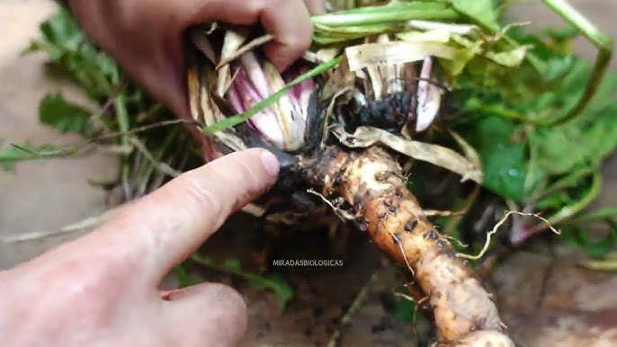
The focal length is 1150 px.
Operator: Can u tell how long the green leaf at (270, 99) is
Robot: approximately 69 millimetres
